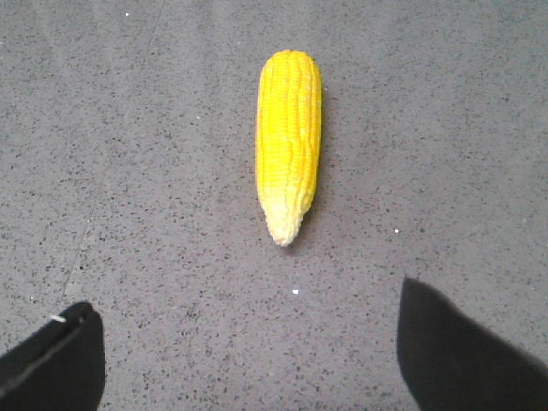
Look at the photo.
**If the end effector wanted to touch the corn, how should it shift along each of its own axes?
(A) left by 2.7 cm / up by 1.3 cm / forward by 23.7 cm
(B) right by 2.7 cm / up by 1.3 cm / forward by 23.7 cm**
B

